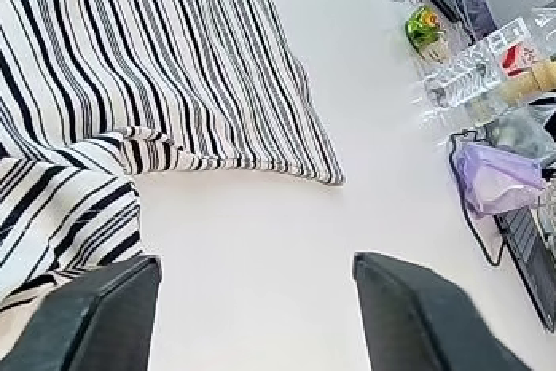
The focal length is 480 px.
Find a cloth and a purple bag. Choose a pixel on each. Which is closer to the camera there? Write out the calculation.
Cloth: at (19, 18), depth ≈ 20.0 cm
Purple bag: at (497, 180), depth ≈ 67.1 cm
Depths: 20.0 < 67.1
Answer: cloth
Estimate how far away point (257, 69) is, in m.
0.348
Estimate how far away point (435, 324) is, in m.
0.068
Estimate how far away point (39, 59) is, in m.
0.199
